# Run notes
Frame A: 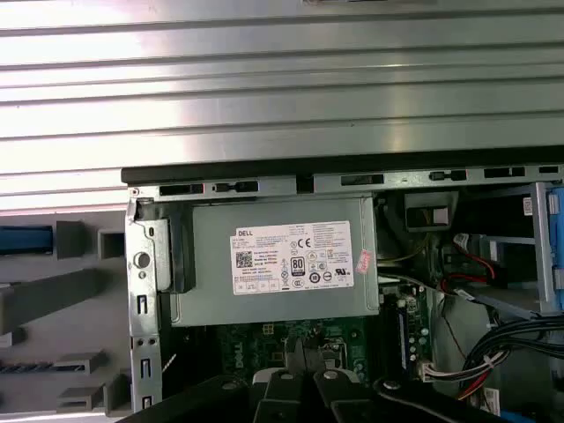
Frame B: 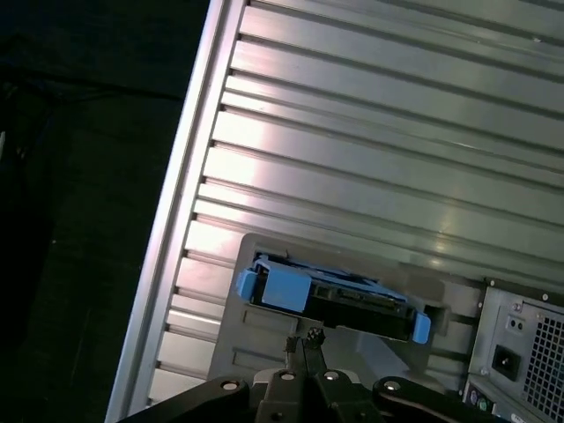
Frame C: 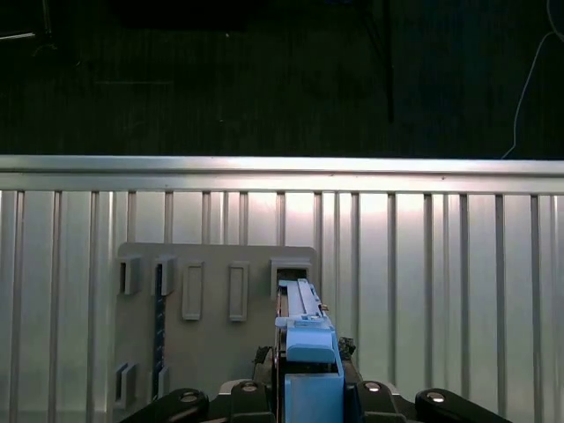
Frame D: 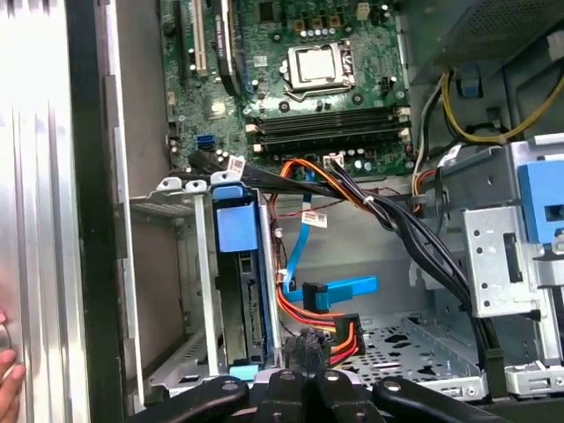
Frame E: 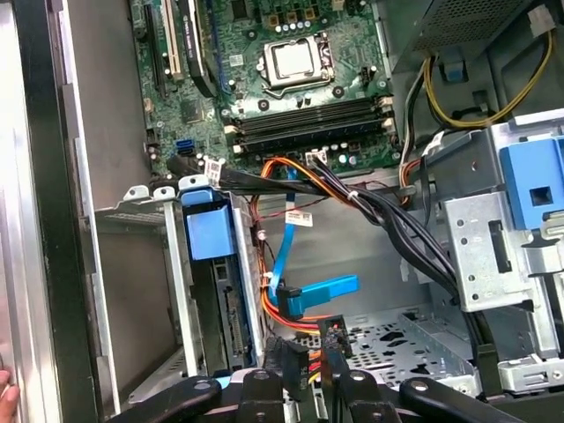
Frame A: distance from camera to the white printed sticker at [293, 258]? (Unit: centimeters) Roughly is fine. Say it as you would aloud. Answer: twenty-two centimetres
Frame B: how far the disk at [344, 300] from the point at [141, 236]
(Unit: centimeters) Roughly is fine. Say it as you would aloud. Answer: one hundred eight centimetres
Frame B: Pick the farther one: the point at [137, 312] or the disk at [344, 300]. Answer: the point at [137, 312]
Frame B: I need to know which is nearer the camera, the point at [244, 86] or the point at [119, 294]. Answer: the point at [244, 86]
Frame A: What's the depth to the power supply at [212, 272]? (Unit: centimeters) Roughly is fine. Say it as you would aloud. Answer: twenty-two centimetres
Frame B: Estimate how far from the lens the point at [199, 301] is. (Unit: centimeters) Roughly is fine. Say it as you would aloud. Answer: thirty-six centimetres
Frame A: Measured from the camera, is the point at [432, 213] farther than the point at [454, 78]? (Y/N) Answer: N
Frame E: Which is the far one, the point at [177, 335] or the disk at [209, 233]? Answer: the point at [177, 335]
